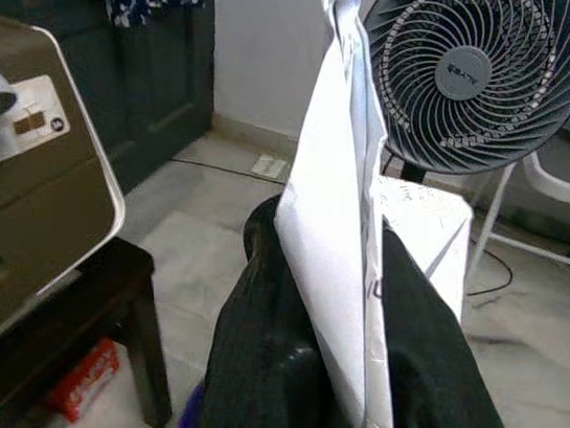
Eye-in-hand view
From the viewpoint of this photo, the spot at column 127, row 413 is 81 centimeters away.
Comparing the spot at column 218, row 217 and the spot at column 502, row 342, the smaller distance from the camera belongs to the spot at column 502, row 342.
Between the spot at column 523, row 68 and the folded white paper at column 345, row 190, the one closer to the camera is the folded white paper at column 345, row 190.
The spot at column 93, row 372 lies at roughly 77 centimeters from the camera.
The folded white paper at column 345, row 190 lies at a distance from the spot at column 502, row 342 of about 109 centimeters.
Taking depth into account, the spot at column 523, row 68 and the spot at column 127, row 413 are 85 centimeters apart.
